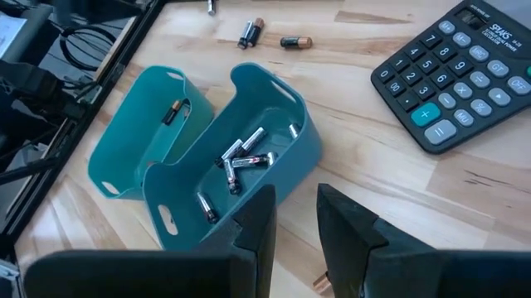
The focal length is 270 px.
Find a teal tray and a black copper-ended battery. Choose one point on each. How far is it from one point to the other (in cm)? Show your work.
Teal tray: pixel (141, 141), depth ≈ 47.4 cm
Black copper-ended battery: pixel (290, 42), depth ≈ 38.6 cm
Offset in the image plane ≈ 29.1 cm
Depth offset = 47.4 - 38.6 = 8.8 cm
Straight-line distance = sqrt(offset in the image plane^2 + depth offset^2) = sqrt(29.1^2 + 8.8^2) = 30.4 cm
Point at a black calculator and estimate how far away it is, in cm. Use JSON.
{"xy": [452, 83], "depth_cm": 23.9}
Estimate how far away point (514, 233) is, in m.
0.196
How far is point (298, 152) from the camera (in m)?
0.250
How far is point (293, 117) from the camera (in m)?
0.334
